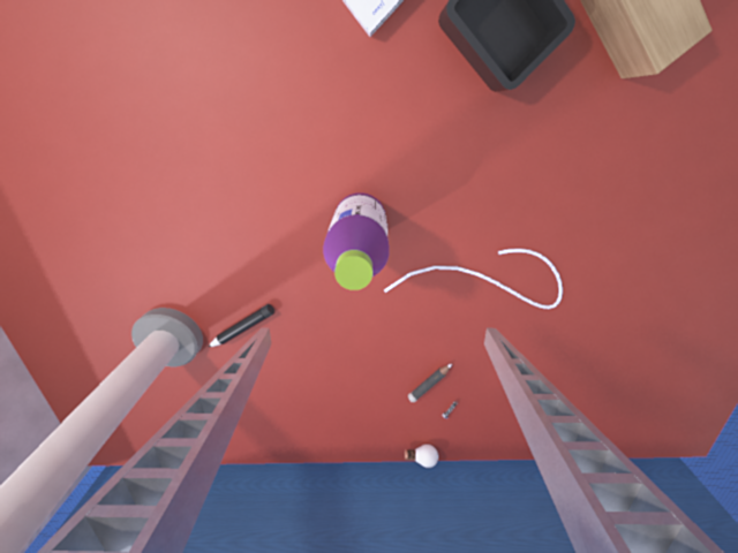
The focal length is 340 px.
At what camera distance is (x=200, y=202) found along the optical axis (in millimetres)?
406

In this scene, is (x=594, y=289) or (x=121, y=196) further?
(x=594, y=289)

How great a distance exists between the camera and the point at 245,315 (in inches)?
18.69

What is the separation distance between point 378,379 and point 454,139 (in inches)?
13.86

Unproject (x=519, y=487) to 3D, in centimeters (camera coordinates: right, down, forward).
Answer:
(27.3, 38.4, 61.7)

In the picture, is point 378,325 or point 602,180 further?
point 378,325

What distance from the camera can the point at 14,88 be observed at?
0.355m

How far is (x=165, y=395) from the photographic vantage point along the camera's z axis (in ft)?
1.782

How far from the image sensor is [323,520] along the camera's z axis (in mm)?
582

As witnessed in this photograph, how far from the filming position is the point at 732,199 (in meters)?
0.397

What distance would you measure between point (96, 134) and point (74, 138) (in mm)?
27

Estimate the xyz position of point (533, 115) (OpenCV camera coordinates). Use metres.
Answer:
(0.174, -0.171, 0.361)

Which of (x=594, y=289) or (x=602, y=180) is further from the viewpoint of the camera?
(x=594, y=289)

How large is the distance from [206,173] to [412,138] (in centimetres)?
23.6

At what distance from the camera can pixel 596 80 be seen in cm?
34.6

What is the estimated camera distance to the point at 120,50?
339 mm

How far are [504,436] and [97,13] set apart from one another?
75.7cm
